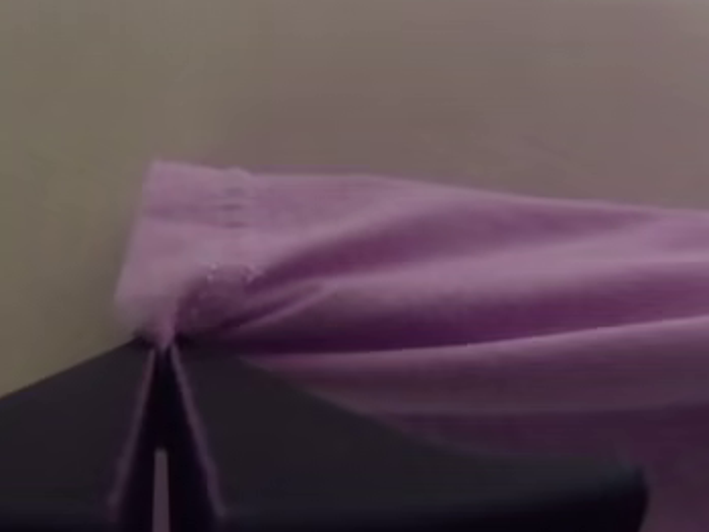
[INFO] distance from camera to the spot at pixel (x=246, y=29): 213 millimetres
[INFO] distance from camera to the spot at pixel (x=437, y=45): 223 millimetres
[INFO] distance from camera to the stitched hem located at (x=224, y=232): 171 millimetres
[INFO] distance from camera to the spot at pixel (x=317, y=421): 68 millimetres
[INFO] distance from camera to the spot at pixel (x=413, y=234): 179 millimetres
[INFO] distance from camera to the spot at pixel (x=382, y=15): 226 millimetres
